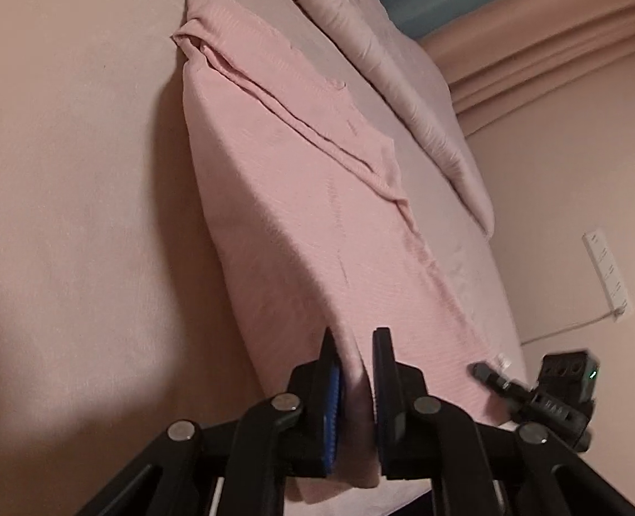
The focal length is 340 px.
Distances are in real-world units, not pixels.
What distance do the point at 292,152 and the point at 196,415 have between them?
8.96 inches

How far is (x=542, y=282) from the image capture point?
1.139 meters

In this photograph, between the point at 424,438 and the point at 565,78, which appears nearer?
the point at 424,438

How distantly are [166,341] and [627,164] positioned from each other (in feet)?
5.496

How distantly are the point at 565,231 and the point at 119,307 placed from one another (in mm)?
1484

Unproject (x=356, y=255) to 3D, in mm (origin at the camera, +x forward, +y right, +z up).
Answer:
(309, 35, 2)

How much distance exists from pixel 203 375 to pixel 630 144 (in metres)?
1.739

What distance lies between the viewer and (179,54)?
8.46 inches

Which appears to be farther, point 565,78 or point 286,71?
point 565,78

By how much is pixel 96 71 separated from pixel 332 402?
0.211 metres

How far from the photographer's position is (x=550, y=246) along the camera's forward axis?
1159mm

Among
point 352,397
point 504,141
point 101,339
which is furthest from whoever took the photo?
point 504,141

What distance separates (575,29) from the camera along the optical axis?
98.6cm

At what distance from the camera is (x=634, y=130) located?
3.153 feet

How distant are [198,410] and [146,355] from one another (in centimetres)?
3.3

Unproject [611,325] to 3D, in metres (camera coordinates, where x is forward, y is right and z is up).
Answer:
(0.898, 1.071, -0.264)

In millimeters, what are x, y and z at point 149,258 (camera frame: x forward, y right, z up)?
(149, -81, 0)

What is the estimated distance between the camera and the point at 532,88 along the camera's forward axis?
4.271 ft

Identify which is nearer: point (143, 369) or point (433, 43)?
point (143, 369)

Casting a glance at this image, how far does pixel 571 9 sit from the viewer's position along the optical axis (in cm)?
88.7

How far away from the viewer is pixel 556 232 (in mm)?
1154

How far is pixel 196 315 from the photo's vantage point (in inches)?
6.25

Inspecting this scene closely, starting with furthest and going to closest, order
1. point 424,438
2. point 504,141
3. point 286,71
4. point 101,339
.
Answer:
1. point 504,141
2. point 286,71
3. point 101,339
4. point 424,438
